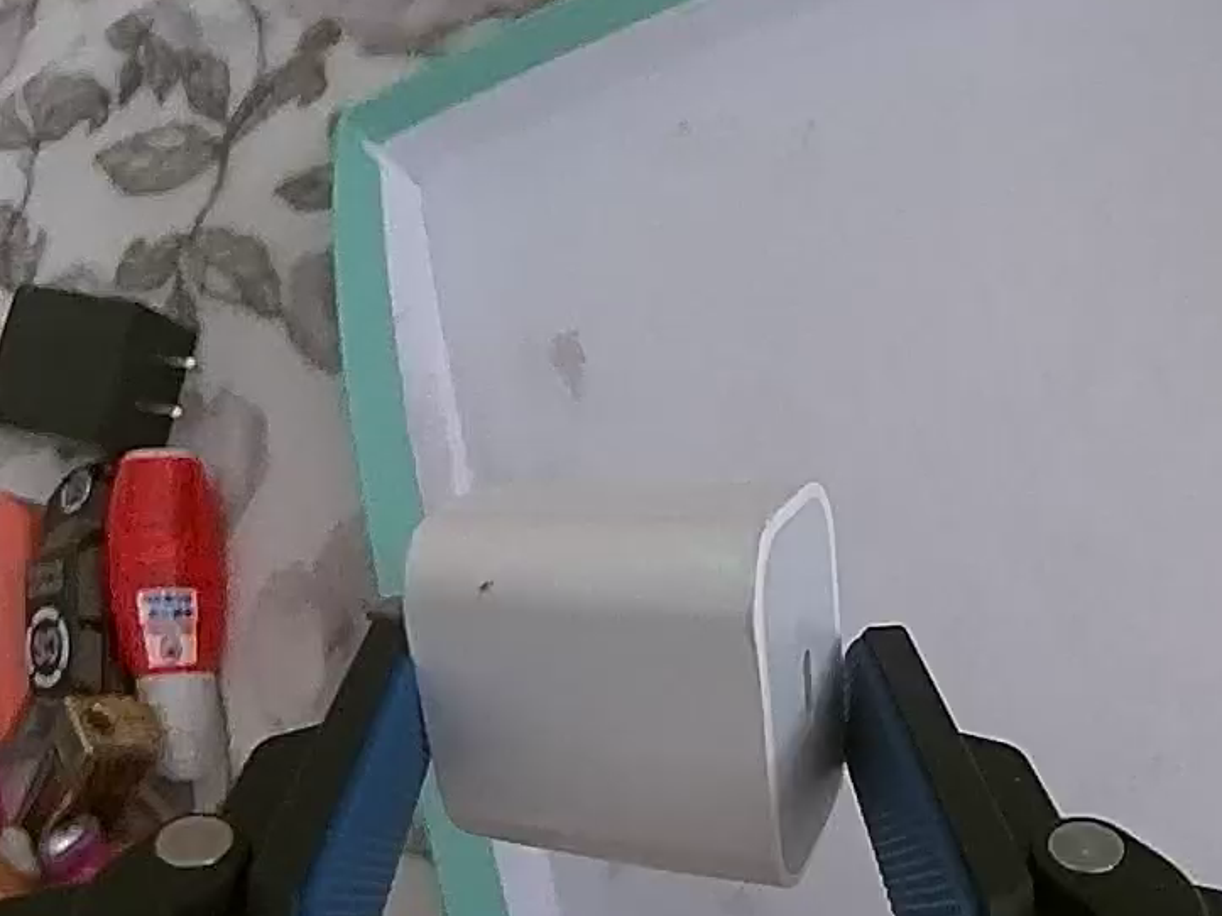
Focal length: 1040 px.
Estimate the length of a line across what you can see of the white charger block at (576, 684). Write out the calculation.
True span ≈ 4.4 cm
Opposite edges: (420, 684), (840, 684)
Span in the image = 840 - 420 = 420 px
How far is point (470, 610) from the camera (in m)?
0.101
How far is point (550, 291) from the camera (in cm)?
21.9
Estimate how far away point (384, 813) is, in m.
0.090
